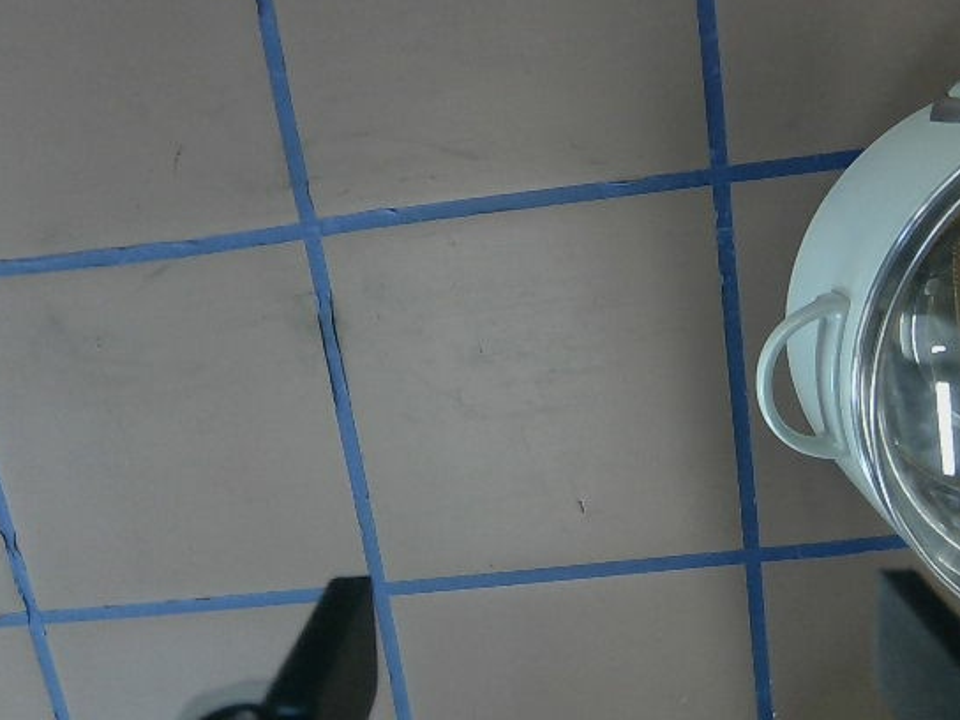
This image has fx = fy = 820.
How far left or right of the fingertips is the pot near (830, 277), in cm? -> 11.6 cm right.
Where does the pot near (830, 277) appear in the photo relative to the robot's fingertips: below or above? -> Above.
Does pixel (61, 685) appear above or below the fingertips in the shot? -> Below.
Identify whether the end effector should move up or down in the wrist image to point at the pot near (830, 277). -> Up.
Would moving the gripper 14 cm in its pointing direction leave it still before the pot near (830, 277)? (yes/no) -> Yes.
